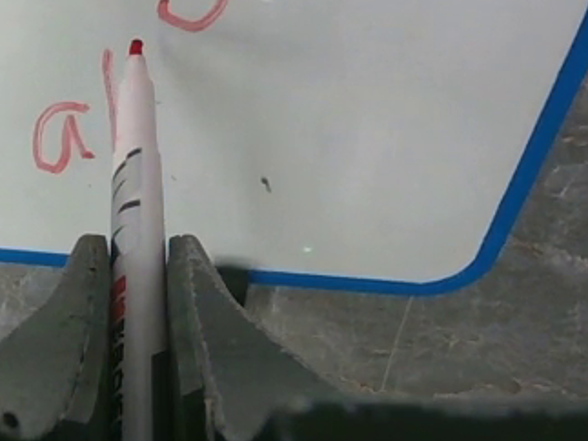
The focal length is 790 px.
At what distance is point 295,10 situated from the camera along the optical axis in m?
0.185

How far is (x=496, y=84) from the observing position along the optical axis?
20.4 cm

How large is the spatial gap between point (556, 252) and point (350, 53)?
13.2 cm

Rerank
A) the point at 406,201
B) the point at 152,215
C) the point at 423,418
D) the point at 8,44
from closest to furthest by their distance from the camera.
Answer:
1. the point at 423,418
2. the point at 152,215
3. the point at 8,44
4. the point at 406,201

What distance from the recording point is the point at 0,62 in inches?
7.54

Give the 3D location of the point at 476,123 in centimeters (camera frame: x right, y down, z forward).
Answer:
(4.6, -2.6, 21.4)

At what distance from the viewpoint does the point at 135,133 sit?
0.152m

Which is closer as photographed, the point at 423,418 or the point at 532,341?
the point at 423,418

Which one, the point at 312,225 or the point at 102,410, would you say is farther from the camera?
the point at 312,225

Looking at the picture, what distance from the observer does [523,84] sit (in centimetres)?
20.5

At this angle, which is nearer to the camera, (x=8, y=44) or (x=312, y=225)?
(x=8, y=44)

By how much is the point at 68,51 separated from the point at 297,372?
0.131 meters

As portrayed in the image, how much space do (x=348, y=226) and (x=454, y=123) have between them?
0.048m

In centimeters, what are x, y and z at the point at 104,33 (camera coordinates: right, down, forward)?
(-4.7, -4.6, 18.7)

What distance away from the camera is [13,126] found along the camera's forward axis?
8.19 inches

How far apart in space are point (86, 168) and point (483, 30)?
112 mm

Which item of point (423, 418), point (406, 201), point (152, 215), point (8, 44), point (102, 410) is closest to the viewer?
point (423, 418)

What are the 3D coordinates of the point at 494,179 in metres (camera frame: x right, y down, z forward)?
(0.054, -0.012, 0.230)

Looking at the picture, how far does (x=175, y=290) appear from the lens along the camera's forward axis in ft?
0.367

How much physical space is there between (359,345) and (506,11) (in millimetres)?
134

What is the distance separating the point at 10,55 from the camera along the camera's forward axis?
19.0 cm

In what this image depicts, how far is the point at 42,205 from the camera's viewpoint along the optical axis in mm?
232

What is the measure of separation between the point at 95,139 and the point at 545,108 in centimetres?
11.8
